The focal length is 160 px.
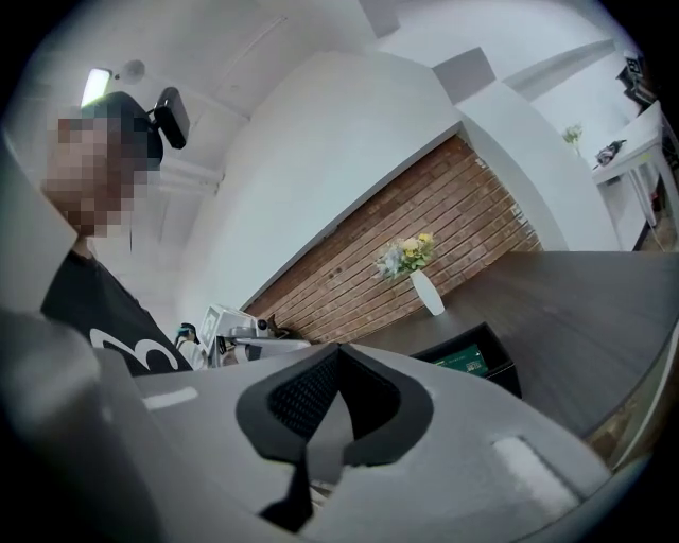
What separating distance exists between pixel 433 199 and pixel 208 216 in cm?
225.1

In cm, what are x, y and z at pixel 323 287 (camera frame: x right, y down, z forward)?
(-11.4, 13.5, 106.9)

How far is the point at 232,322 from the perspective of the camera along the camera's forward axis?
0.631 feet

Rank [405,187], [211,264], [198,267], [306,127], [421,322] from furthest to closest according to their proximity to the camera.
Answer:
[198,267]
[211,264]
[306,127]
[405,187]
[421,322]

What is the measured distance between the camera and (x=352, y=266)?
966 mm

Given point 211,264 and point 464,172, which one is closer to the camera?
point 464,172

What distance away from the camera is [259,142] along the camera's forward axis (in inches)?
43.15

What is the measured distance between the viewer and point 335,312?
1041mm

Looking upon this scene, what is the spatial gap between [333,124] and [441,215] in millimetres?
833

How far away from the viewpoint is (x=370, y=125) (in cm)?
69.7

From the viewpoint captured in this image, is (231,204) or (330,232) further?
(231,204)

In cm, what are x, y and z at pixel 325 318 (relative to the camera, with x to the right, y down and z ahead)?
(-10.3, 35.3, 108.2)

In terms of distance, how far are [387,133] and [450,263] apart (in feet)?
2.452

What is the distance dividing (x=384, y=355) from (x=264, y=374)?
6.7 cm

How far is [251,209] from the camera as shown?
45.19 inches

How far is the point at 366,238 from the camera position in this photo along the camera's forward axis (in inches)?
35.97

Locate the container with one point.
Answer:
(489, 371)

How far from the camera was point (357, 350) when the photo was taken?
0.096 m
